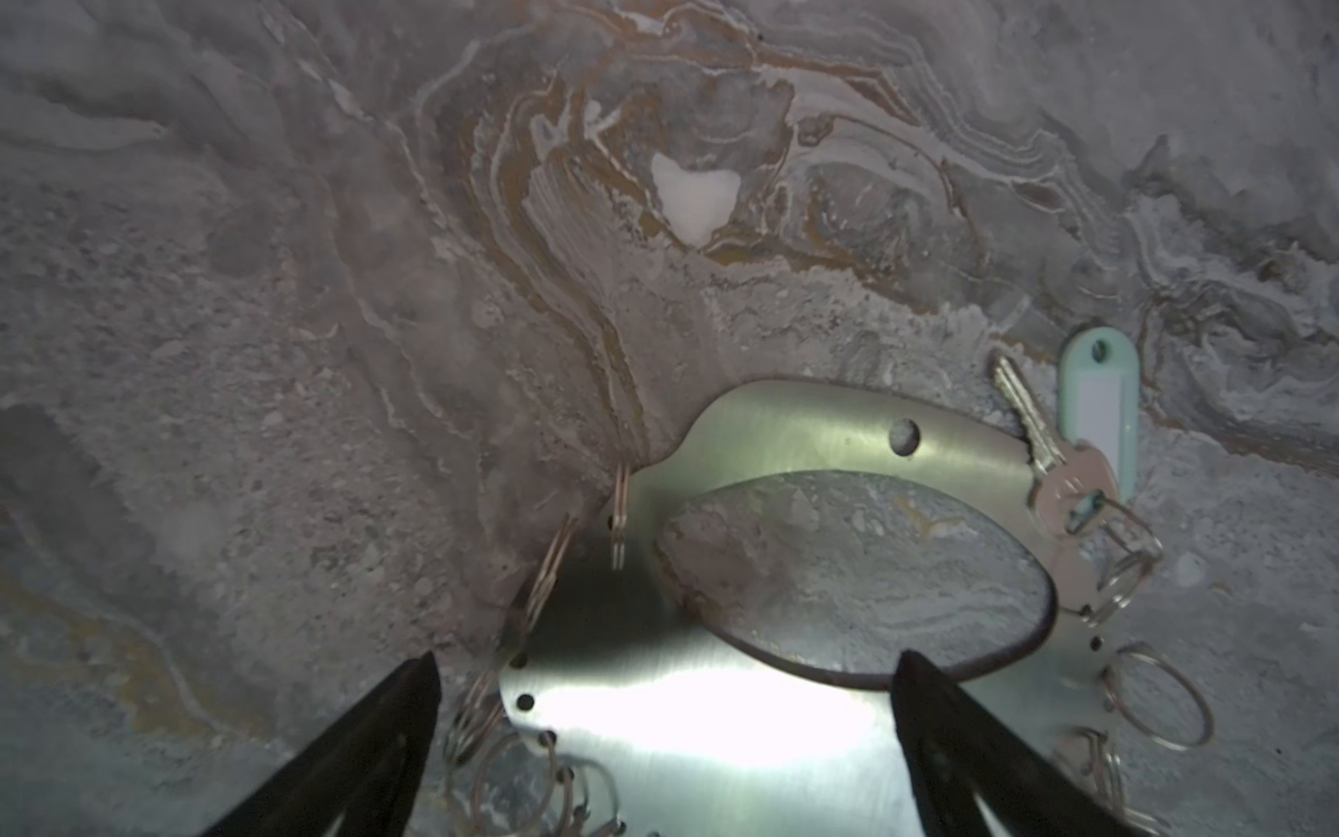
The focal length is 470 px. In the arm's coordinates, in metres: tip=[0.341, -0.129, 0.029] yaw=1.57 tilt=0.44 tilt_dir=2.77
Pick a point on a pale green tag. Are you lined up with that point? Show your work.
Pale green tag: at (1097, 405)
Where the gripper would land: (645, 629)
Gap right in the picture ≈ 0.126 m
Gap up in the picture ≈ 0.050 m
Picture right, in the arm's axes = (cos(yaw), sin(yaw)) = (cos(1.57), sin(1.57)) = (0.001, 1.000)
Picture up, in the arm's axes = (-sin(yaw), cos(yaw)) = (-1.000, 0.001)
Move = gap right · picture right + gap up · picture up = 0.126 · (0.001, 1.000) + 0.050 · (-1.000, 0.001) = (-0.050, 0.126) m
New position = tip + move = (0.341, -0.129) + (-0.050, 0.126) = (0.291, -0.003) m
Length of the move = √((-0.050)² + 0.126²) = 0.136 m
Lined up (within 0.02 m)? 0.136 ≥ 0.02, so no
